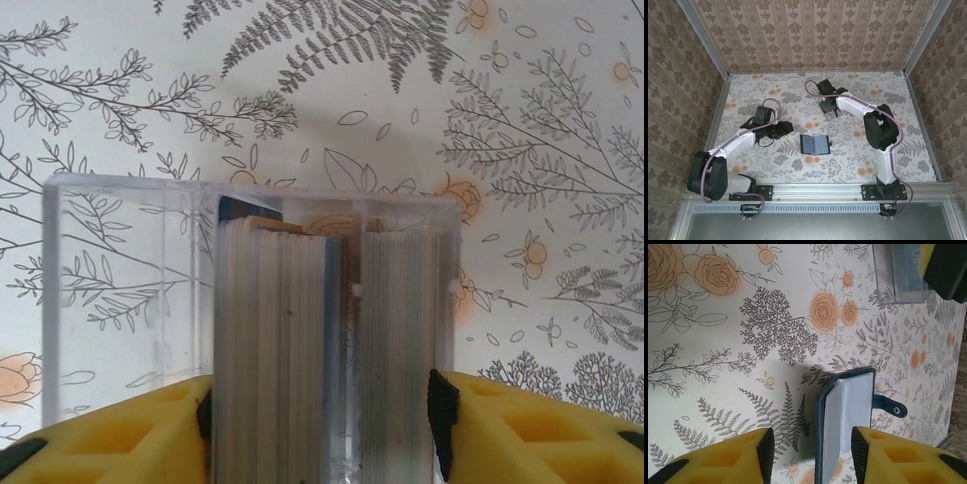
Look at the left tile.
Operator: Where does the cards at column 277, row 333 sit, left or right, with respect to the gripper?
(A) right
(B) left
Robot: (B)
